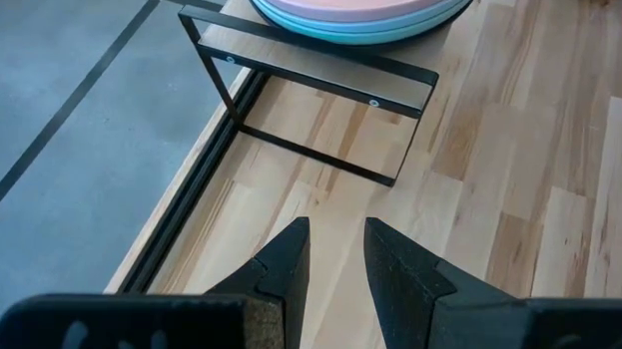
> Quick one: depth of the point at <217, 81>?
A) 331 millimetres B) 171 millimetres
A
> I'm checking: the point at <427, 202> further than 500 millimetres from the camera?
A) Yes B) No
B
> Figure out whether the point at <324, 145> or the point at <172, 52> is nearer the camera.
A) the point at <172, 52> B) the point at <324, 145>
B
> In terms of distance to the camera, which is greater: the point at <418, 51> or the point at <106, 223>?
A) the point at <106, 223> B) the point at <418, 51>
A
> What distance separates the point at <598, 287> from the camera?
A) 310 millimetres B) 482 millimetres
A
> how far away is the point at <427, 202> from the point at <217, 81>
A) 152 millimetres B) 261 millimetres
B
